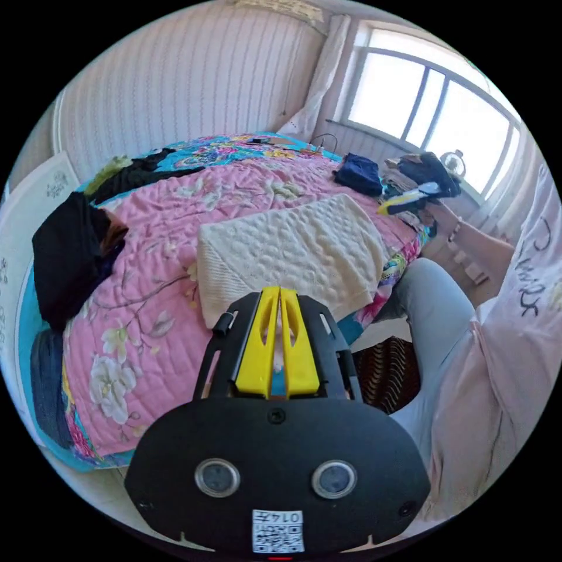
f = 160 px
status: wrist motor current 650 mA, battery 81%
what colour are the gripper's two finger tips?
The gripper's finger tips are yellow.
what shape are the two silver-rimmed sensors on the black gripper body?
They are round.
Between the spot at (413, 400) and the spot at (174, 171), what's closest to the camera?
the spot at (413, 400)
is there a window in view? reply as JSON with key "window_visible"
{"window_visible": true}
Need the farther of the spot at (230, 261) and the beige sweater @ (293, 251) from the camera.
the beige sweater @ (293, 251)
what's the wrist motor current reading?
The wrist motor current is 650 mA.
